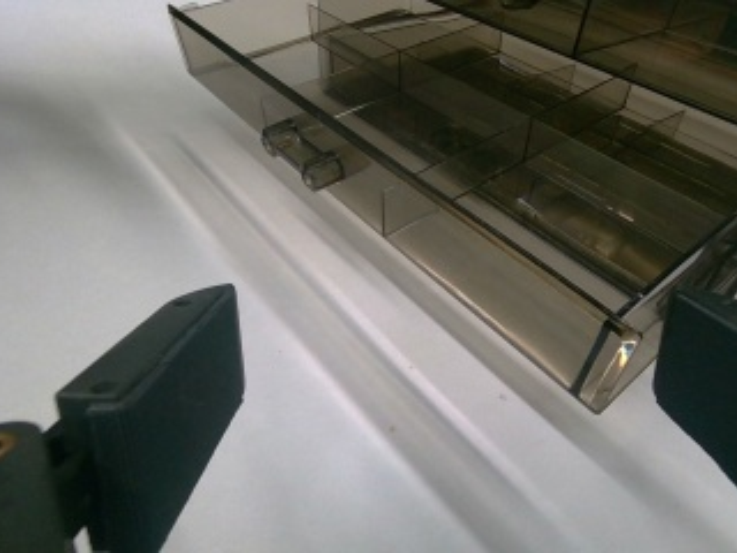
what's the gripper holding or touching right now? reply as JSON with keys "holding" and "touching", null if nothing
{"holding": null, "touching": null}
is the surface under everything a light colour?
Yes, it's whitish.
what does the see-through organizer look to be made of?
Smoky tinted clear plastic
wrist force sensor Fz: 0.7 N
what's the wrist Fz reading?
The wrist Fz reading is 0.7 N.
Which one's further back, the point at (x=597, y=342) or the drawer at (x=470, y=173)? Answer in a sentence.
Comparing the drawer at (x=470, y=173) and the point at (x=597, y=342), the more distant object is the drawer at (x=470, y=173).
